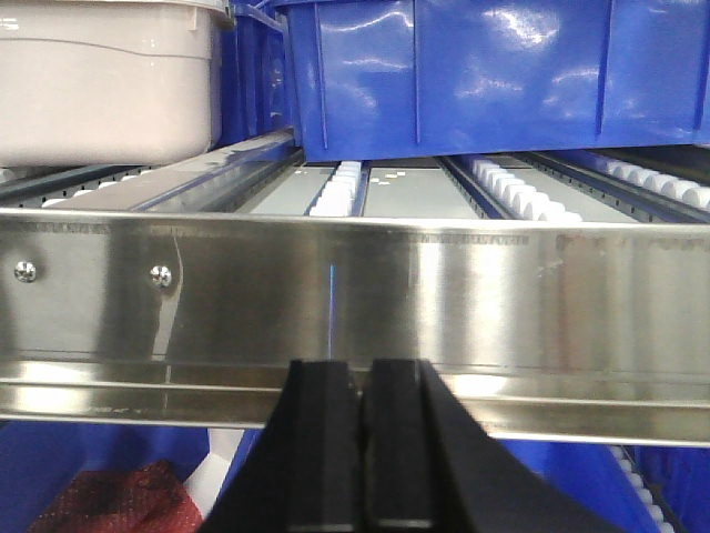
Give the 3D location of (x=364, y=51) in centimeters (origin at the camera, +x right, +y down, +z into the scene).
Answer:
(0.9, -19.7, 54.7)

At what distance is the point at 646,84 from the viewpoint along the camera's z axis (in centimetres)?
56.2

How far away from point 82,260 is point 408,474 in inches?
7.36

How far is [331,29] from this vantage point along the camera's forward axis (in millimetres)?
539

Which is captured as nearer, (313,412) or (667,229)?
(313,412)

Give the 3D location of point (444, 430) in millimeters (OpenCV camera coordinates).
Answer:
(14, 28, 86)

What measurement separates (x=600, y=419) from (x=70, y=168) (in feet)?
1.648

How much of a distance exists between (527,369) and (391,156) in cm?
39.6

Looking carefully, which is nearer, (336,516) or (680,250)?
(336,516)

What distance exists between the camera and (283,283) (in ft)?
0.727

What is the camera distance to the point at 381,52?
546 mm

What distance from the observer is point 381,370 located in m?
0.108

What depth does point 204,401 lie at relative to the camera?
241 millimetres

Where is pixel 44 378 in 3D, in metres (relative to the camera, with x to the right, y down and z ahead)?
(-0.135, 0.056, 0.241)

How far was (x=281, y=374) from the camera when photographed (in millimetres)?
233

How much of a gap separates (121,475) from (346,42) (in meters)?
0.762

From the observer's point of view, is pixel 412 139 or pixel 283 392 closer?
pixel 283 392

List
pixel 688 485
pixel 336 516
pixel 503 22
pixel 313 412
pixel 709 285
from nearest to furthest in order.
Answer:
pixel 336 516 < pixel 313 412 < pixel 709 285 < pixel 503 22 < pixel 688 485

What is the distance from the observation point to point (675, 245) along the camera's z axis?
0.689 ft

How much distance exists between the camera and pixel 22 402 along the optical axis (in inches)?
9.67

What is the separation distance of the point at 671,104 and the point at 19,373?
610 millimetres

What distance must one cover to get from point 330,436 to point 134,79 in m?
0.476

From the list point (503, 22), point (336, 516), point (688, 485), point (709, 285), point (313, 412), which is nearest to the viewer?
point (336, 516)
